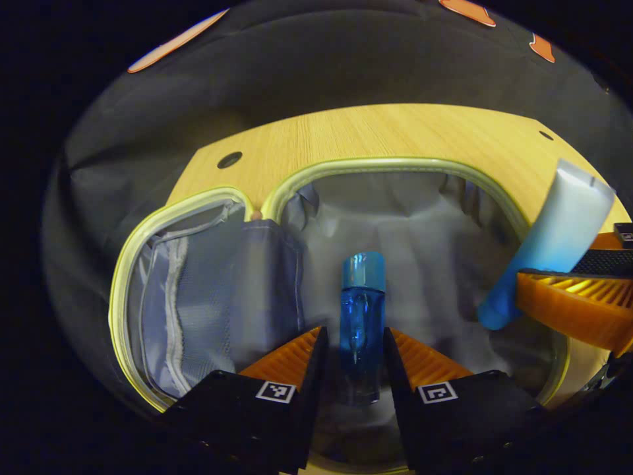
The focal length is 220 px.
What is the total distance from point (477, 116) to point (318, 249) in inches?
21.36

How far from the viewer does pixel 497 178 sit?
0.226 meters

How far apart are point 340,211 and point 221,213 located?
5.67 inches

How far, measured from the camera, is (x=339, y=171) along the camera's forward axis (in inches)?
7.94

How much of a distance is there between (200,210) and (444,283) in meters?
0.290

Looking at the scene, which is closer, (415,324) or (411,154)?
(415,324)

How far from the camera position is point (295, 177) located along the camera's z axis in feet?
0.667

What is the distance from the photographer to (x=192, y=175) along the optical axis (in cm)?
42.1

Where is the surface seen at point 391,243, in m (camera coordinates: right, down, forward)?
(0.077, 0.007, 0.209)

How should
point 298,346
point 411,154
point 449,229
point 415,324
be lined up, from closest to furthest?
point 298,346 < point 415,324 < point 449,229 < point 411,154

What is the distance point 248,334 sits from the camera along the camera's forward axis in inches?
4.85

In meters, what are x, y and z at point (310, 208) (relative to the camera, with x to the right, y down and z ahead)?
(-0.007, -0.036, 0.229)

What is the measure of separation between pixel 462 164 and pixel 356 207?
12.6cm

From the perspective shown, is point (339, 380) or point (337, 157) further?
point (337, 157)

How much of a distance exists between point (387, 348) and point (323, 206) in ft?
0.571

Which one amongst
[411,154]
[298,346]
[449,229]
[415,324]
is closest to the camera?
[298,346]

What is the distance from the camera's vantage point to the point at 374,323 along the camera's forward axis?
13.5 centimetres

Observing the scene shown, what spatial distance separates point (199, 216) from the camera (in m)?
0.242

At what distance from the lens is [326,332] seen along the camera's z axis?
14.0 cm

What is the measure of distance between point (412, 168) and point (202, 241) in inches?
10.05

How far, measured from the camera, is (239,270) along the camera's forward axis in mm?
157

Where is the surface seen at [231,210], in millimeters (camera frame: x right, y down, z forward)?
(-102, -35, 234)

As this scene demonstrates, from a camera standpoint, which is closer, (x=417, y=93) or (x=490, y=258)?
(x=490, y=258)
